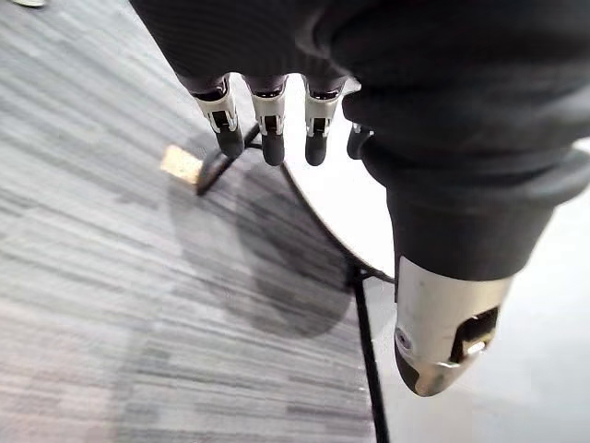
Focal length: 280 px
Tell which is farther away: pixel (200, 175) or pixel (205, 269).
Pixel (200, 175).
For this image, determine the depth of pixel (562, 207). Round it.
Approximately 79 cm.
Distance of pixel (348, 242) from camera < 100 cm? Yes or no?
Yes.
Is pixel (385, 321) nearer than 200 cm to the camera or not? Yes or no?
Yes.
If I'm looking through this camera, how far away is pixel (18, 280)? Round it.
Approximately 49 cm.
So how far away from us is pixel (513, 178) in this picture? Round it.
Approximately 6 cm.
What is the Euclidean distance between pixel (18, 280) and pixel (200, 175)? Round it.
Approximately 47 cm.
